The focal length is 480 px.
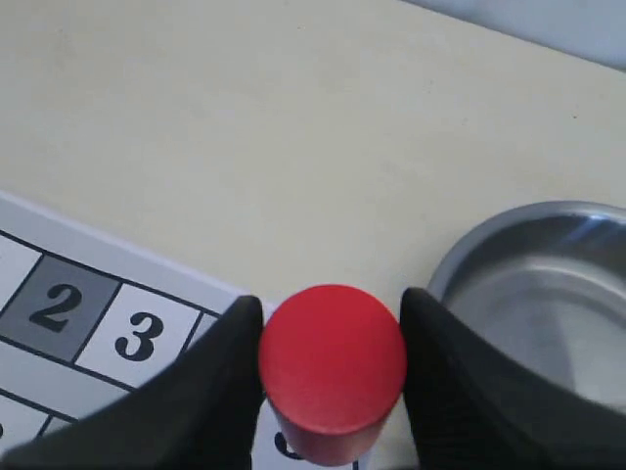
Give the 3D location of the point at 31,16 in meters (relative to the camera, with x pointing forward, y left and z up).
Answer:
(0.350, 0.202, 0.144)

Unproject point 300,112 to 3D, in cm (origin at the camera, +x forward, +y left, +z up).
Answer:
(32.3, 0.8, 7.0)

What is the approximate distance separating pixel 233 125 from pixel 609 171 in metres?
0.25

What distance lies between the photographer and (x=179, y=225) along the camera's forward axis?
27.4 centimetres

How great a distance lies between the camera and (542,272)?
0.891 feet

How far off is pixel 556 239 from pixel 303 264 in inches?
5.38

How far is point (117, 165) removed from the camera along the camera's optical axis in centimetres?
29.1

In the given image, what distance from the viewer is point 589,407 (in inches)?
2.56

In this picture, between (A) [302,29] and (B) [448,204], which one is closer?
(B) [448,204]

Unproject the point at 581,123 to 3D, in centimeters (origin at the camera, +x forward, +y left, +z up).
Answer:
(33.6, -18.6, 6.4)

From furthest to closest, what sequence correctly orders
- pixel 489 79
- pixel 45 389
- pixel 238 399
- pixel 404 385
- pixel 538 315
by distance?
pixel 489 79
pixel 538 315
pixel 45 389
pixel 404 385
pixel 238 399

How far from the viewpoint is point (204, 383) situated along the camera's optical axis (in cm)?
7.6

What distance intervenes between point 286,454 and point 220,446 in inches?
6.35

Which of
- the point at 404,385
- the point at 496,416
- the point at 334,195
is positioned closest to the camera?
the point at 496,416

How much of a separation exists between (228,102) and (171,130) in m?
0.04

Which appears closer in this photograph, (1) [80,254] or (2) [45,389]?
(2) [45,389]

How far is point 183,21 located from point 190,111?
0.09 m

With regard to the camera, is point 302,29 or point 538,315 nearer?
point 538,315

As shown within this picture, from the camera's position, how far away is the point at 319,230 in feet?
0.92

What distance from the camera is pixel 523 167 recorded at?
313mm

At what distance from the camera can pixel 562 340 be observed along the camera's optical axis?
0.836 ft

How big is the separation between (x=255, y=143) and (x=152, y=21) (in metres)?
0.14

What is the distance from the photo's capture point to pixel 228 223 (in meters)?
0.28
